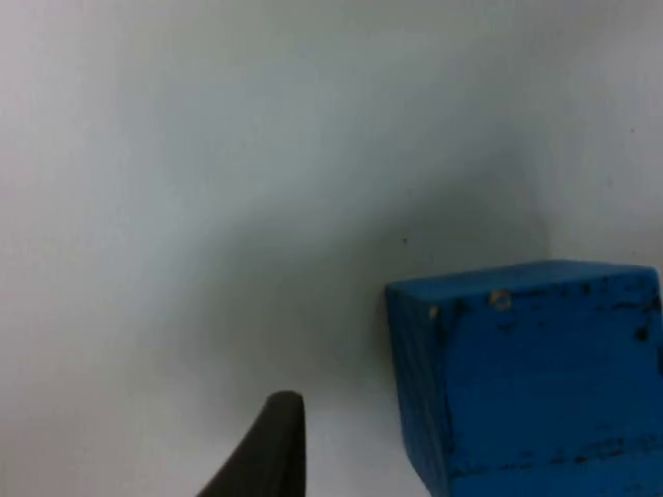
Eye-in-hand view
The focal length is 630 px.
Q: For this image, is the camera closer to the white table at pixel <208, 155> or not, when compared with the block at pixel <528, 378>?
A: No.
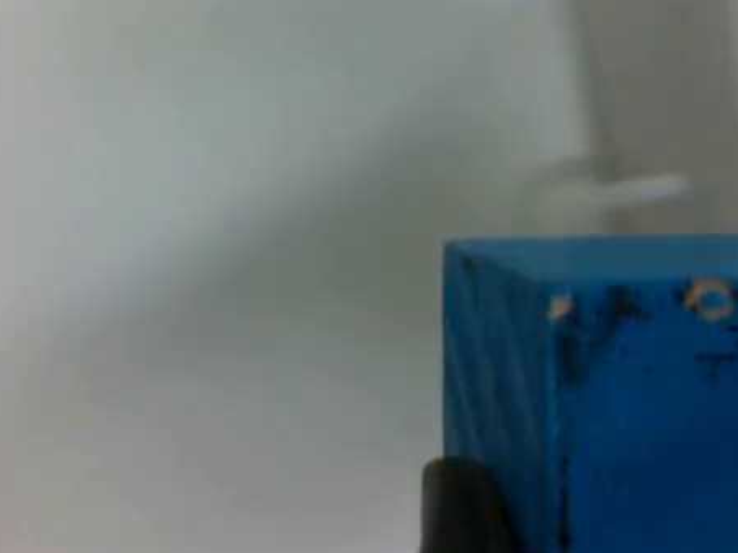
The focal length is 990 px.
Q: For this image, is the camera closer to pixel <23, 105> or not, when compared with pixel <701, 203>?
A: Yes.
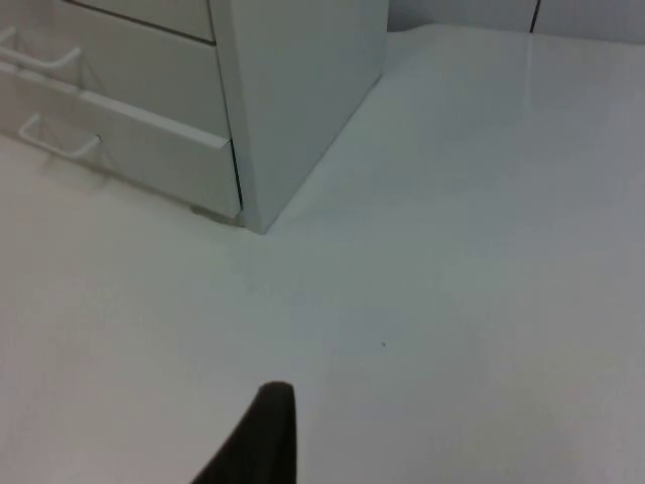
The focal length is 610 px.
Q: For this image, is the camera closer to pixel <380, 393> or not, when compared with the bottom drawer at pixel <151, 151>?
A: Yes.
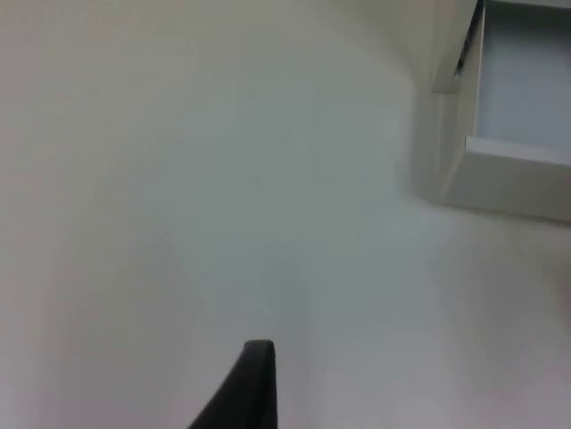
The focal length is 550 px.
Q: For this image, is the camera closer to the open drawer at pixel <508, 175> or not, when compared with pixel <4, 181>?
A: Yes.
